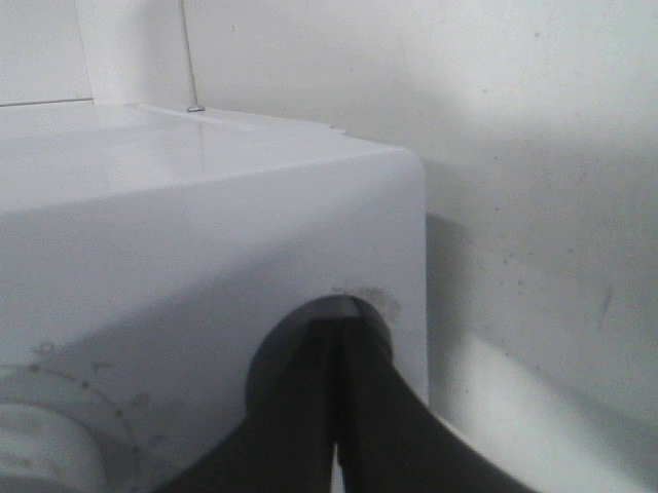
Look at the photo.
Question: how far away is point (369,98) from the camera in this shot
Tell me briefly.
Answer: From the lens, point (369,98) is about 6.1 in away.

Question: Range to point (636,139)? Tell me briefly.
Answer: The camera sees point (636,139) at a depth of 3.4 in.

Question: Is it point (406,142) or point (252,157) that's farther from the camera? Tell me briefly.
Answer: Depth comparison of point (406,142) and point (252,157): the farther is point (406,142).

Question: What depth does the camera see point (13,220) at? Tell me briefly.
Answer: In this image, the depth of point (13,220) is roughly 3.0 in.

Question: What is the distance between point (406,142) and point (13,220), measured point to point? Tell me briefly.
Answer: Point (406,142) and point (13,220) sit about 3.9 in from each other.

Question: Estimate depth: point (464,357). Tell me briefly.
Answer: The estimated depth of point (464,357) from the camera is 5.5 in.

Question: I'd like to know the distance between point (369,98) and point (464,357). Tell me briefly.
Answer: Point (369,98) and point (464,357) sit about 3.2 in from each other.

